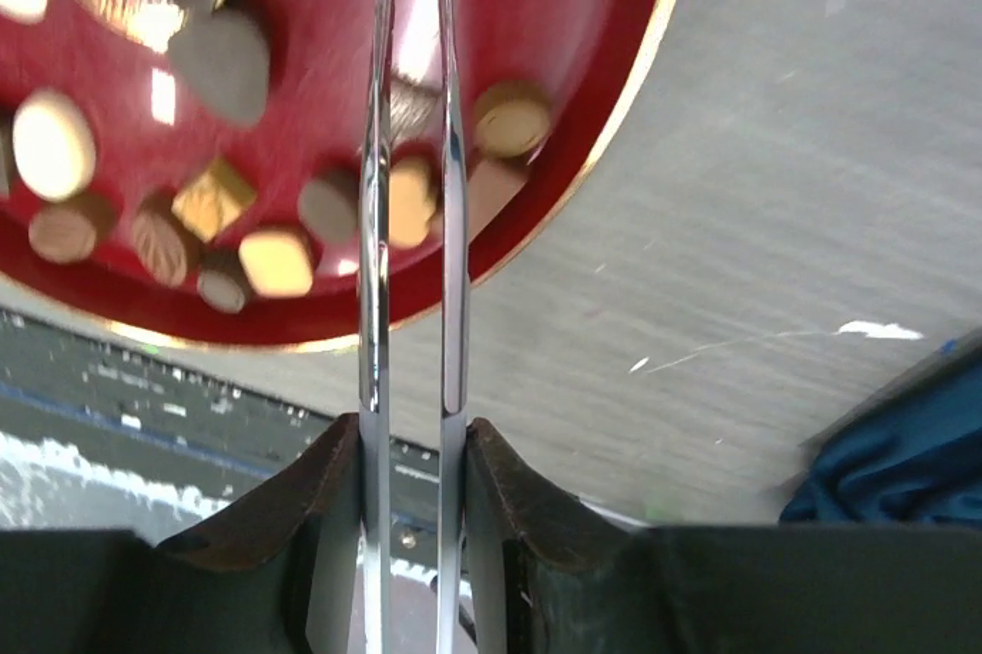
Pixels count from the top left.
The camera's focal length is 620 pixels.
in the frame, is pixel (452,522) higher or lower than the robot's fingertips Lower.
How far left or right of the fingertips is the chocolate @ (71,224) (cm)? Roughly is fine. Left: 13 centimetres.
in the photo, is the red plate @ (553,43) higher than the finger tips Yes.
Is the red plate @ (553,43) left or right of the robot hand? Right.
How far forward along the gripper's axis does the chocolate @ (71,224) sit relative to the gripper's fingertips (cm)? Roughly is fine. 11 centimetres.
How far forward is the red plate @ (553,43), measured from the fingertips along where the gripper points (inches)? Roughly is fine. 4 inches.
